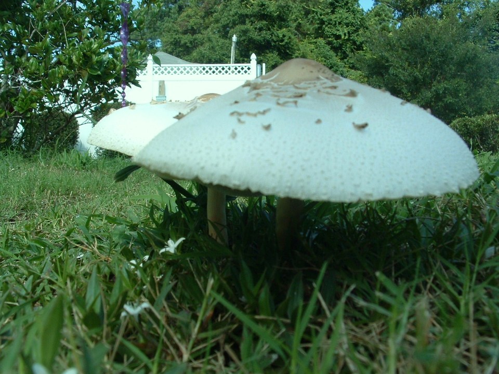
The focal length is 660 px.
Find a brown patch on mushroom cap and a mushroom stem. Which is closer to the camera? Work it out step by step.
Brown patch on mushroom cap: at (300, 72), depth ≈ 42.3 cm
Mushroom stem: at (217, 215), depth ≈ 48.0 cm
Comparison: 42.3 < 48.0
Closer to the camera: brown patch on mushroom cap
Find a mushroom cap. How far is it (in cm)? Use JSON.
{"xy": [313, 142], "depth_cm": 36.7}
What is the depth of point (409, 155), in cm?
37.2
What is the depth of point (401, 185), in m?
0.361
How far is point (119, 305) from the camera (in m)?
0.412
